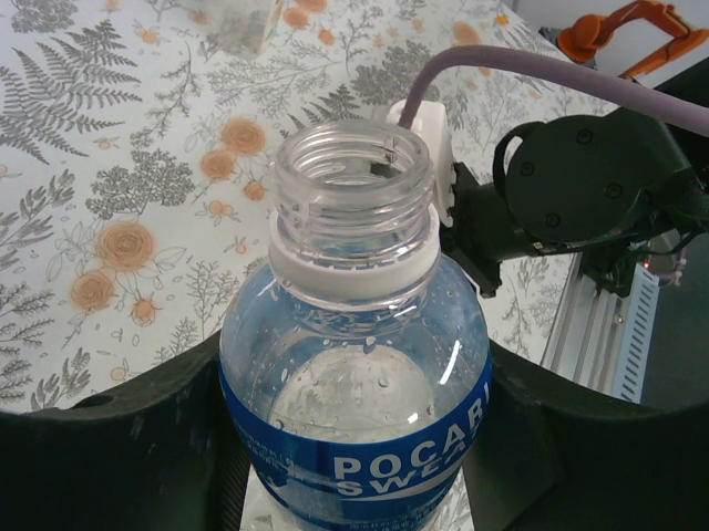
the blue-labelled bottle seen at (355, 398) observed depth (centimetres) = 8
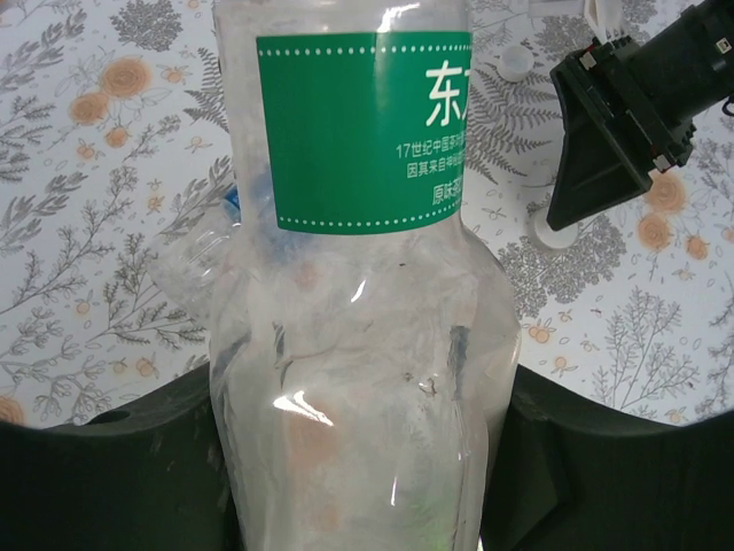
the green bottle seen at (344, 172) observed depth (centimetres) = 6
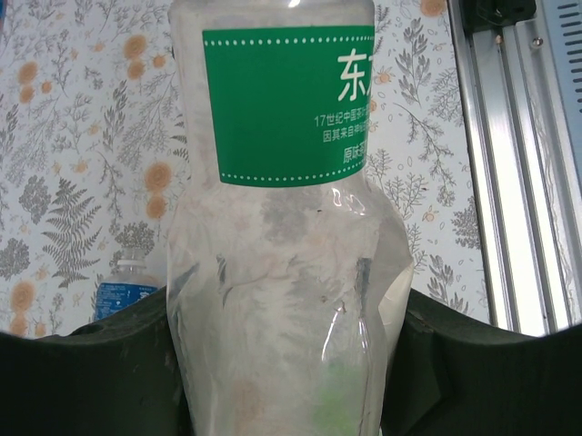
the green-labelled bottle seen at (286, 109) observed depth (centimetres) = 6
